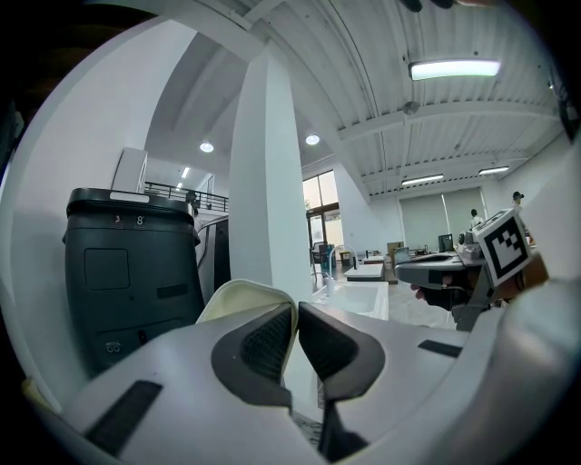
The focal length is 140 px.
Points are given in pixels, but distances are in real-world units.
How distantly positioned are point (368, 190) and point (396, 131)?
8.802 ft

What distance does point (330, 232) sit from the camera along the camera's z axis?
5.752 m

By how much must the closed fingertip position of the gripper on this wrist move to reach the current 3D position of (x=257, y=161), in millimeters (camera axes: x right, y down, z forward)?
(-120, -295, 307)

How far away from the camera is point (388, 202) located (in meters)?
4.368

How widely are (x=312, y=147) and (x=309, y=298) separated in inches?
239.24

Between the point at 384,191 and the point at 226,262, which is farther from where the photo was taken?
the point at 384,191

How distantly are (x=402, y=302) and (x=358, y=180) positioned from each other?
286.3 cm

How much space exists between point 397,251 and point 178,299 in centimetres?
520.4

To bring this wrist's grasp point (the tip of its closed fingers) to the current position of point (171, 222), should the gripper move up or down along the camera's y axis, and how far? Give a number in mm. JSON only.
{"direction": "up", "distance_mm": 99}

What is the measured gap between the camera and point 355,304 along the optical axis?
90.7 cm

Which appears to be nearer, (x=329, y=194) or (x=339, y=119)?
(x=339, y=119)

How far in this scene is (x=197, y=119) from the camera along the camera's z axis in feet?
9.312

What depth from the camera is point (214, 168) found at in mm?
5241

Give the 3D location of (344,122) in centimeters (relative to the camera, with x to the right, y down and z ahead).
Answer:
(79.4, -167.6, 163.9)

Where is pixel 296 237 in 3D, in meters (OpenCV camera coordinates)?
(0.017, 0.012, 0.459)

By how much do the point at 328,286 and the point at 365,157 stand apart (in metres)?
2.886

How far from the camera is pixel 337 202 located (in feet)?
18.326

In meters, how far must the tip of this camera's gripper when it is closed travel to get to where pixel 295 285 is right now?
0.334

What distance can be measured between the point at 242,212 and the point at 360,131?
223.1cm

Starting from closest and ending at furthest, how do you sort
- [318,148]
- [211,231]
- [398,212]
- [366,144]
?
[211,231]
[366,144]
[398,212]
[318,148]

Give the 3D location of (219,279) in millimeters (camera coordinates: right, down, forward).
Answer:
(-419, 264, 725)

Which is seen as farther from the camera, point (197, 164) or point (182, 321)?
point (197, 164)

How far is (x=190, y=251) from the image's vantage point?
497 millimetres

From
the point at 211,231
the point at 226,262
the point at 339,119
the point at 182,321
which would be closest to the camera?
the point at 182,321

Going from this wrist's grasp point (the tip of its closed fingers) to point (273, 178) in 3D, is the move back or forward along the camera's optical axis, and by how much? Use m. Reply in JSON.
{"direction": "forward", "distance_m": 0.296}

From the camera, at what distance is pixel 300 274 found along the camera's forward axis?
1.488ft

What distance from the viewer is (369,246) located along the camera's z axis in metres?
4.710
